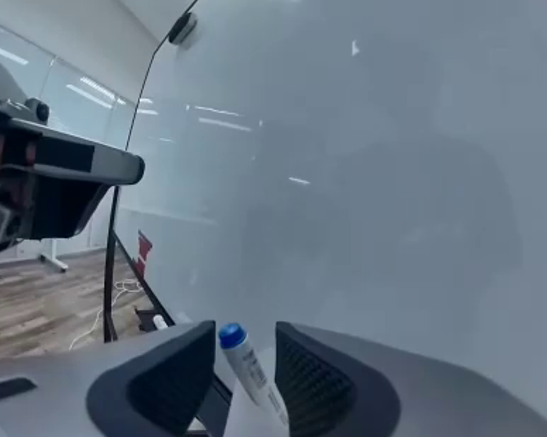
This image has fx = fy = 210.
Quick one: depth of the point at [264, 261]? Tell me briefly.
Close to 20.5 centimeters.
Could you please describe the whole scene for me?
A gripper with two dark, textured fingers is positioned around a white marker with a blue end, in front of a large, glossy whiteboard. On the left there is a dark piece of equipment, and beyond it a room with a wood-look floor, a white cable and glass panels. Ceiling lights and a faint shadowy shape are reflected on the board.
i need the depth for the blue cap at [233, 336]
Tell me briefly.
Roughly 9.5 centimeters.
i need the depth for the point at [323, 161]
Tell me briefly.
Looks like 17.2 centimeters.
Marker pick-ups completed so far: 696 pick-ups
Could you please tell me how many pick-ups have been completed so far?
696 pick-ups
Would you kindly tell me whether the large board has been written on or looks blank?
The large board looks blank, with only reflections and glare on its surface.
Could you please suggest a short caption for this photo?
A gripper lines up with a marker beside a glossy whiteboard.
